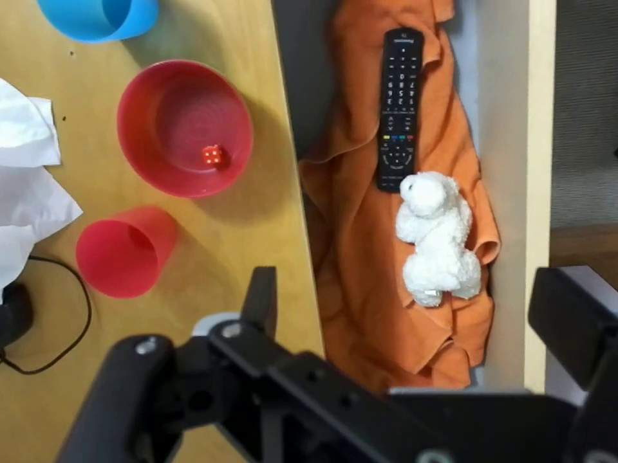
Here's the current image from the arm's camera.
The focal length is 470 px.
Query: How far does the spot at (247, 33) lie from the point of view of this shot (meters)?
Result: Around 0.437 meters
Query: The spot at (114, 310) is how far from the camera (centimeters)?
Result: Around 53.3 centimeters
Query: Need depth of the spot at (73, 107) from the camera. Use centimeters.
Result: Around 46.4 centimeters
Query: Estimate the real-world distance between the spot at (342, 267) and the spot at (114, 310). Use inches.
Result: Around 13.1 inches
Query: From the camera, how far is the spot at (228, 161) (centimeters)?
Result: Around 46.2 centimeters
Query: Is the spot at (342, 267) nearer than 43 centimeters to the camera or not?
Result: No
